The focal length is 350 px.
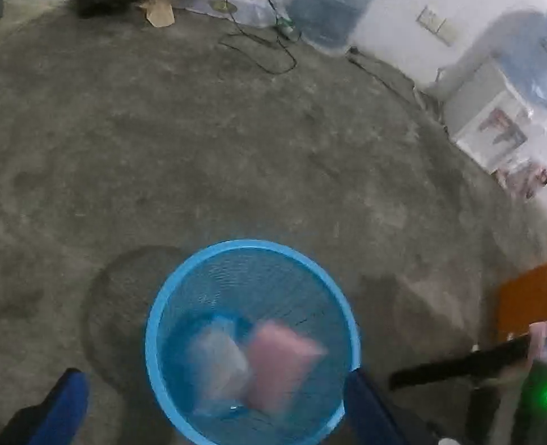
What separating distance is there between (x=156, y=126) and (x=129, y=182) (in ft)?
0.518

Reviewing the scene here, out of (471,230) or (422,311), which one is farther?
(471,230)

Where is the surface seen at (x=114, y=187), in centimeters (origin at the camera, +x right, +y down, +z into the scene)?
(-29.2, -7.3, 60.5)

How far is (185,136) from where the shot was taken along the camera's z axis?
2.369ft

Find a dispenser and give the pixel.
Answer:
[495, 109]

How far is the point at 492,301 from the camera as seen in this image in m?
0.913

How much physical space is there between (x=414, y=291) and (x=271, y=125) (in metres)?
0.519

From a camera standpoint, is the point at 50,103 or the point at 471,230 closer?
the point at 50,103

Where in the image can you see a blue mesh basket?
[347, 354]

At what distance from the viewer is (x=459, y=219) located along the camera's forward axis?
999 mm

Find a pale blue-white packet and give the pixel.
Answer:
[214, 365]

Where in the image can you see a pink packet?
[282, 363]

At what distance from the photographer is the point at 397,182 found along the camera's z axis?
0.934m

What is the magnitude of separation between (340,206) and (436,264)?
12.53 inches

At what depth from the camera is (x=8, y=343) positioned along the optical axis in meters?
0.407

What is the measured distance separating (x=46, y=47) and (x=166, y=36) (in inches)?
13.32

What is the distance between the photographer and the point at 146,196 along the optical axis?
622 millimetres

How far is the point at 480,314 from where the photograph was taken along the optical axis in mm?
861

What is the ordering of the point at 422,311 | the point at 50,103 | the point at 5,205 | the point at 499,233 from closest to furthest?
the point at 5,205 → the point at 50,103 → the point at 422,311 → the point at 499,233

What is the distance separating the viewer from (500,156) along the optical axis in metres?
1.184

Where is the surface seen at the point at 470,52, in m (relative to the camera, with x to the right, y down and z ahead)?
(0.807, -0.701, 1.118)
